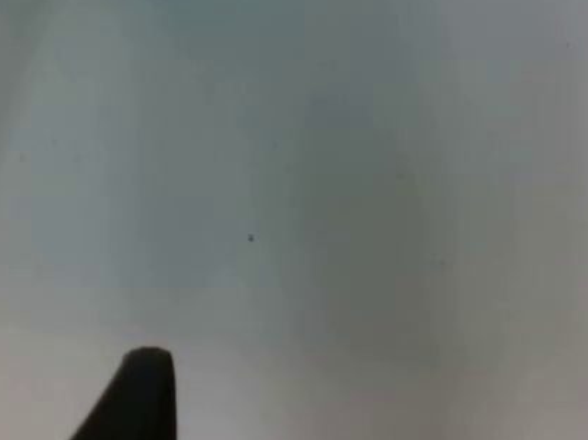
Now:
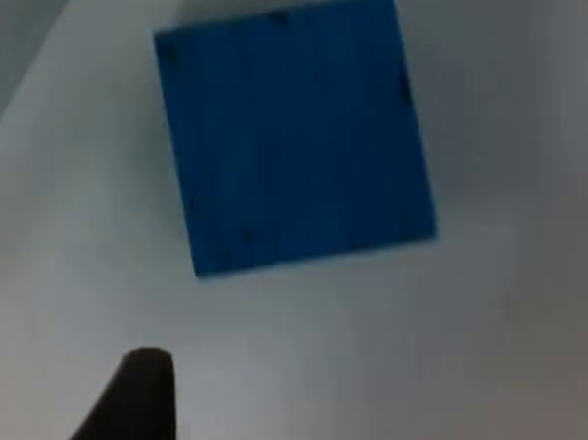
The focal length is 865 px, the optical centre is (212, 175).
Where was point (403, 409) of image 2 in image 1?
[289, 30]
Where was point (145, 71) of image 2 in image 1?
out of view
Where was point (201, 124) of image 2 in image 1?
out of view
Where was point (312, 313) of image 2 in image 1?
[218, 0]
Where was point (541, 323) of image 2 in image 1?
out of view
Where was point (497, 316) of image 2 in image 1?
out of view
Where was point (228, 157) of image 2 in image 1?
out of view
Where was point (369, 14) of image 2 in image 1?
out of view
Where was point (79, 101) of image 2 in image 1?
out of view
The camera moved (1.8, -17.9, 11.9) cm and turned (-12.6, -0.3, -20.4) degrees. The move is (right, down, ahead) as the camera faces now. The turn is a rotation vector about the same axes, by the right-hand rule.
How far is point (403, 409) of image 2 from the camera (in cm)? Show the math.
Same point in image 1: (289, 30)
Lens distortion: small
Corrected for the turn = (289, 30) rotated by (12.6, 0.3, 20.4) degrees = (382, -132)
Disparity in y = -132 − 409 = -541 px
Pixels from centre = -132 − 175 = -307 px
Depth = (focal length × move down − pixels from centre × move ahead) / disparity = (865 × (-17.9) − (-307) × 11.9) / (-541) = (-15483.5 − (-3653.3)) / (-541) = -11830.2 / (-541) = 21.9 cm
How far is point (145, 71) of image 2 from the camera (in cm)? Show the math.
Same point in image 1: out of view, so can't triangulate
Depth ≈ 22.5 cm
